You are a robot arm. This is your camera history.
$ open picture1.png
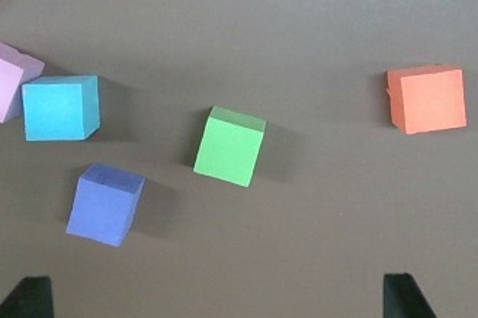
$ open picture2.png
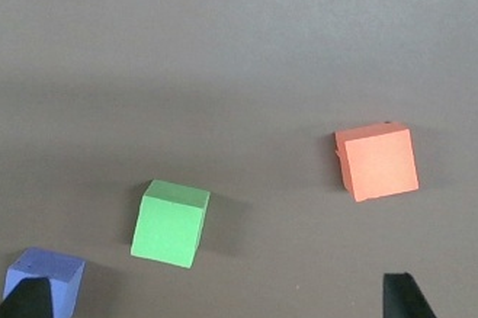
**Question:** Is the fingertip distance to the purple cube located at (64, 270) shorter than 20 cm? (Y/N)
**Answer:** N

